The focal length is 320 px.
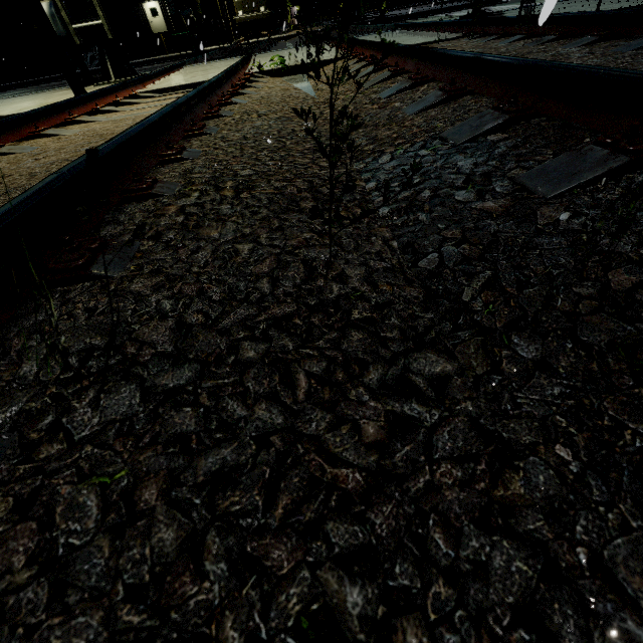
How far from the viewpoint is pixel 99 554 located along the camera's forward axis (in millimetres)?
479

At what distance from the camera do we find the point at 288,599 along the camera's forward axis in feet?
1.47

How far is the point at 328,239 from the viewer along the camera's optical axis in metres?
1.20

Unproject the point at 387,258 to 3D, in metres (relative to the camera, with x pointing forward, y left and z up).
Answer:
(1.11, -0.23, 0.22)

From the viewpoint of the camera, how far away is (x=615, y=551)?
0.48 m

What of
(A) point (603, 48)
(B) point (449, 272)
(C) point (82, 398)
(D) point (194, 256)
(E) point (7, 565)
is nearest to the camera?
(E) point (7, 565)

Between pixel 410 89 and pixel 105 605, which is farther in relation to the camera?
pixel 410 89

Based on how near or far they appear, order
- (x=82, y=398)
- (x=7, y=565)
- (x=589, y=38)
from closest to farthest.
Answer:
(x=7, y=565) → (x=82, y=398) → (x=589, y=38)

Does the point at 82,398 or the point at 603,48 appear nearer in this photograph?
the point at 82,398

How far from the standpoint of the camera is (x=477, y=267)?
1.01m

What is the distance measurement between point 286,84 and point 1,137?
3639 millimetres

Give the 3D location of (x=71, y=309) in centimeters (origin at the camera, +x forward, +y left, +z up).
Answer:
(91, 70, 3)

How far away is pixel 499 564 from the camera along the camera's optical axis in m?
0.48

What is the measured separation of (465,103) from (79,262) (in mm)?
2326

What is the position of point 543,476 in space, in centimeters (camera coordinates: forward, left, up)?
(57, -39, -27)

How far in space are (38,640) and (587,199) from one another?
1.61m

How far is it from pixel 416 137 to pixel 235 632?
220 centimetres

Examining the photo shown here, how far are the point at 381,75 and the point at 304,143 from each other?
1903 mm

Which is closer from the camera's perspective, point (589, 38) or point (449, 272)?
point (449, 272)

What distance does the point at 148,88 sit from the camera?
5992 millimetres

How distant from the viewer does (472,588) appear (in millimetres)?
461

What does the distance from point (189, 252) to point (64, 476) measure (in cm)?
75

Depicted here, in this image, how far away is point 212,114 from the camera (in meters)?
2.85
